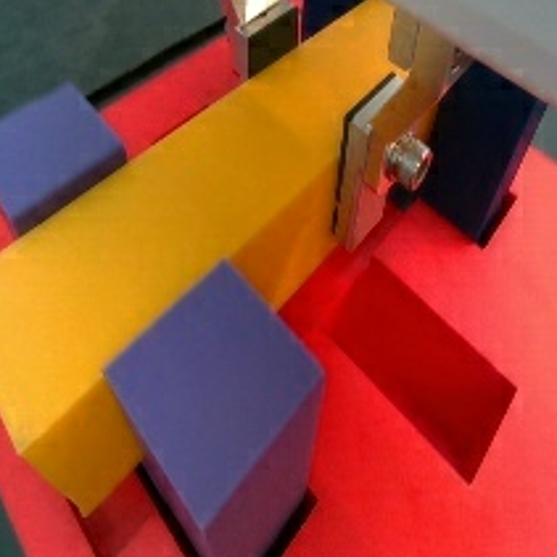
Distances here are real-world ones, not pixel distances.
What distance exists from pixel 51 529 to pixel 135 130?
0.133 m

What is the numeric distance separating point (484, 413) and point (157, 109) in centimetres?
17.7

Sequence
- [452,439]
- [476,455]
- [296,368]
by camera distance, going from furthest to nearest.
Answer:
1. [452,439]
2. [476,455]
3. [296,368]

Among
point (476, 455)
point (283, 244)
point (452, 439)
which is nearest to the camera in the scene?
point (283, 244)

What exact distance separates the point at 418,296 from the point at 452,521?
0.196 ft

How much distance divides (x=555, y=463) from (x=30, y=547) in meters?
0.152

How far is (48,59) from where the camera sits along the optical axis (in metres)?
0.269

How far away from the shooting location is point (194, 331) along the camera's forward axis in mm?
77

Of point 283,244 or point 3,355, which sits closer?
point 3,355

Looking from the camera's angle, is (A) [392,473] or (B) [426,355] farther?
(B) [426,355]

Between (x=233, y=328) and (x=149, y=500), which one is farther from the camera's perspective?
(x=149, y=500)

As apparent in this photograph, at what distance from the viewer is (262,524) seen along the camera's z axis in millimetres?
89

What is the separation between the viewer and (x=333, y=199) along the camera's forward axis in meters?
0.123

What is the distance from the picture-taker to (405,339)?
6.61 inches

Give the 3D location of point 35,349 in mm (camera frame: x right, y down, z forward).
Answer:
(-47, 10, 80)

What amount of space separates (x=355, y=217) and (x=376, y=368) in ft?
0.272

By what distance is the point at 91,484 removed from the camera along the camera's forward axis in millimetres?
92

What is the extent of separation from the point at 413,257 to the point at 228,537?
0.117 m

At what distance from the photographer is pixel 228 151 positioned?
0.366ft

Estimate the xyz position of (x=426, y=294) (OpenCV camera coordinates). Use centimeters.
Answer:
(5.6, 0.4, 15.5)

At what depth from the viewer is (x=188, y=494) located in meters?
0.063

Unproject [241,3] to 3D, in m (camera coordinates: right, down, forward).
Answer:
(-0.011, -0.062, 0.122)

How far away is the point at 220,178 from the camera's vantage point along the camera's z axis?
0.106m
